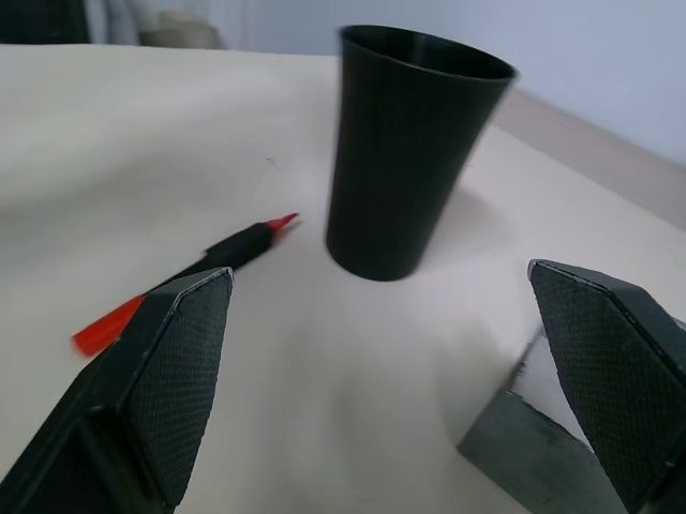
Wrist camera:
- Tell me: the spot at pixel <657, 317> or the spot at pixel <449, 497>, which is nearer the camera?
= spot at pixel <657, 317>
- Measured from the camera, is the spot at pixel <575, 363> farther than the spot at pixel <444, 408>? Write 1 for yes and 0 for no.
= 0
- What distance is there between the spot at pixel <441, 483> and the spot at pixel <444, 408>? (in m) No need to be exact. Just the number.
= 0.03
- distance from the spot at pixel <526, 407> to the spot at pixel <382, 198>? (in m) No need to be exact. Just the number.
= 0.11
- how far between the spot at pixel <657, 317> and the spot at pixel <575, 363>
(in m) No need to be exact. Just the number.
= 0.02
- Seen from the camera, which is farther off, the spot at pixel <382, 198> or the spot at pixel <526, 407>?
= spot at pixel <382, 198>
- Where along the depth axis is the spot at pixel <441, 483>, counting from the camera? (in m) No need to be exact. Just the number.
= 0.15
